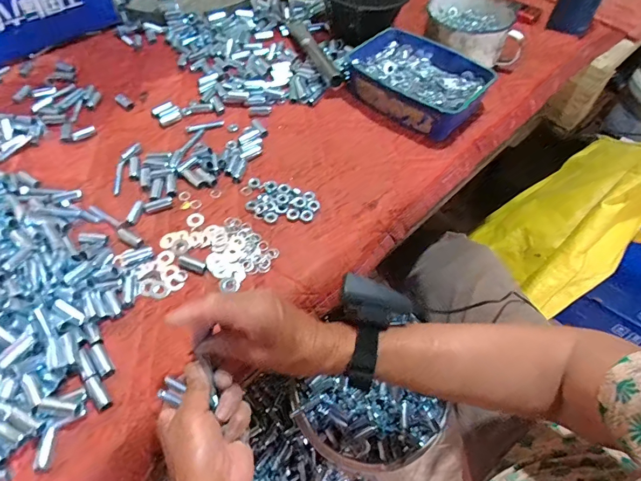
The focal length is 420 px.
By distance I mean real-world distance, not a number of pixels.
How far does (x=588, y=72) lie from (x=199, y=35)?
0.725 m

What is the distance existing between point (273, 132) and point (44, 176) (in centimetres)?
31.8

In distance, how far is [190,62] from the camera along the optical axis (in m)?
0.716

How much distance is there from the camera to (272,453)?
2.554ft

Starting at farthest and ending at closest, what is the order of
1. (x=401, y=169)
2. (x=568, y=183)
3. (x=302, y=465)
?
(x=568, y=183) → (x=302, y=465) → (x=401, y=169)

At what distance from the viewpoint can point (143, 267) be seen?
491 millimetres

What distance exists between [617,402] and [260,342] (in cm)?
27.5

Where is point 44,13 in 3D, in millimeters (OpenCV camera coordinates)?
(-454, -373, 684)

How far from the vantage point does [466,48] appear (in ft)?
2.238

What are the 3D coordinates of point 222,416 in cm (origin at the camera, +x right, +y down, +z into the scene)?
(-8.6, 15.3, 36.2)

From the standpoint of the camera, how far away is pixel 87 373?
0.411 m

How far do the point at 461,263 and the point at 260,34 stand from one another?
0.544 metres

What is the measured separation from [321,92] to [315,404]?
1.607 feet

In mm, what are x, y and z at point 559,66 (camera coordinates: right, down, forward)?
(429, -314, 747)

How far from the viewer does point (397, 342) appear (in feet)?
1.295

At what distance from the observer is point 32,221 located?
1.629 feet

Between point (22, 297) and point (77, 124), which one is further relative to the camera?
point (77, 124)

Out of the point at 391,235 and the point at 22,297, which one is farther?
the point at 391,235

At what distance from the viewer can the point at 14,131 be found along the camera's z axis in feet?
1.963

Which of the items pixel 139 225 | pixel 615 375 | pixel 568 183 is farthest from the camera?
pixel 568 183

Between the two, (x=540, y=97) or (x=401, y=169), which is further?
(x=540, y=97)

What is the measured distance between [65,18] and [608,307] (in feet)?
3.834

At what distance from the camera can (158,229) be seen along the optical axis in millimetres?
532
